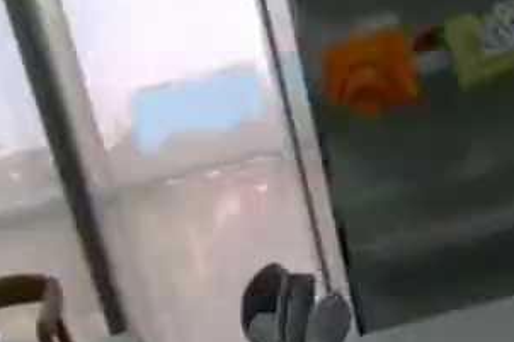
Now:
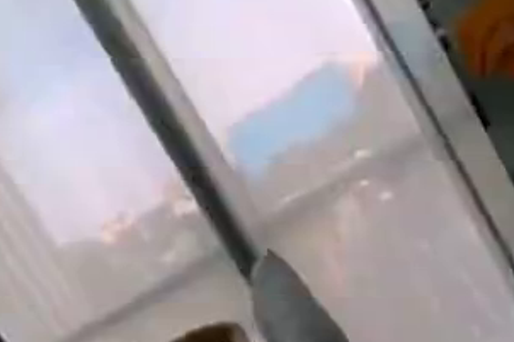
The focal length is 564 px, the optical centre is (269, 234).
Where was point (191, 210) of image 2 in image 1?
[42, 155]
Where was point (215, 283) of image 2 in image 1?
[51, 232]
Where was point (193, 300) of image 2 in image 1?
[19, 246]
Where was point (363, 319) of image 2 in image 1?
[185, 307]
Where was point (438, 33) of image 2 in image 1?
[301, 54]
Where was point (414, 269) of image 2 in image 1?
[245, 272]
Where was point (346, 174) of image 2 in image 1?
[205, 165]
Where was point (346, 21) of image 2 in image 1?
[244, 20]
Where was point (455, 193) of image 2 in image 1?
[300, 211]
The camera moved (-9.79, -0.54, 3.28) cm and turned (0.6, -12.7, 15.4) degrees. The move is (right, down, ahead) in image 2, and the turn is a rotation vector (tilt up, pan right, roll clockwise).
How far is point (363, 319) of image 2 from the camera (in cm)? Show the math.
In image 1: (185, 307)
Lens distortion: small
With the camera's turn undone = (185, 307) rotated by (-0.6, 12.7, -15.4) degrees = (332, 316)
Disparity in x = 332 − 363 = -31 px
Pixels from centre = 332 − 269 = 63 px
Depth = (focal length × move right − pixels from centre × move ahead) ÷ disparity = (564 × (-9.79) − 63 × 3.28) ÷ (-31) = (-5521.56 − 206.64) ÷ (-31) = -5728.2 ÷ (-31) = 184.8 cm
